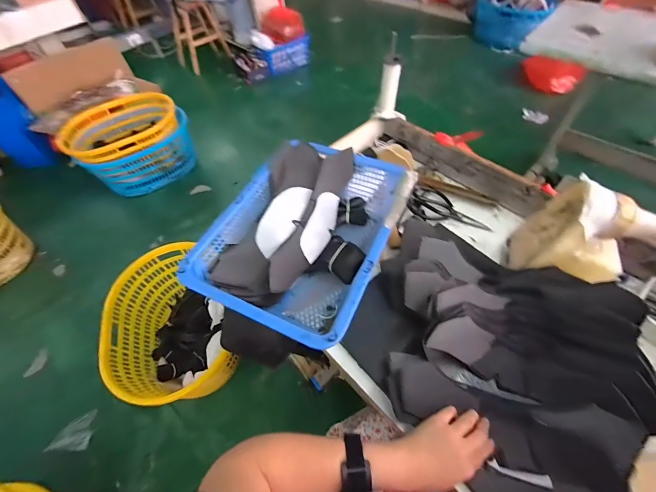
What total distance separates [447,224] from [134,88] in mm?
2408

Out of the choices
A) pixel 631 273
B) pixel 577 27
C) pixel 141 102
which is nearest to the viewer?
pixel 631 273

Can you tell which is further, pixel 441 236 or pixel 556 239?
pixel 441 236

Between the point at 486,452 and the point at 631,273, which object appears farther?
the point at 631,273

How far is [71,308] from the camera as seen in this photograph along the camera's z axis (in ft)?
4.588

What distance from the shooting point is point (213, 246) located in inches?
21.16

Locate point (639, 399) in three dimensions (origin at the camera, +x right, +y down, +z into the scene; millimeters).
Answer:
(385, 189, 371)

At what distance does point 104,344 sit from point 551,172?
7.688 feet

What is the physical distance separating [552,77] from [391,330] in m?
2.583

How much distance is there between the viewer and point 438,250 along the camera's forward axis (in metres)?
0.528

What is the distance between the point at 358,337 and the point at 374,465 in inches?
8.68

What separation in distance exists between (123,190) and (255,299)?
5.918ft

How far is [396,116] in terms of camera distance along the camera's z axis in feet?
2.628

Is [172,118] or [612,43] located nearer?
[612,43]

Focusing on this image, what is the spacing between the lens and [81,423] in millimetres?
1182

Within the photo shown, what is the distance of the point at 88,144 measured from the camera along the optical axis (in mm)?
1807

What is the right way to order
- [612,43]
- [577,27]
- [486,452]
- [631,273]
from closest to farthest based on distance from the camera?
[486,452] → [631,273] → [612,43] → [577,27]

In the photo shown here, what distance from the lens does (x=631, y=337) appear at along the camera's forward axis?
1.250ft

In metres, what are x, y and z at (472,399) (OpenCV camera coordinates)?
(0.215, 0.229, 0.446)

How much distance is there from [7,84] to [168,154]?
3.829 ft

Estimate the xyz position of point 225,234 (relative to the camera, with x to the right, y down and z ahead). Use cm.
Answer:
(-18.9, -2.2, 55.4)

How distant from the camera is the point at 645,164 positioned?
1.565 m

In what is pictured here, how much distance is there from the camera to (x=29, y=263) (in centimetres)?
171.5
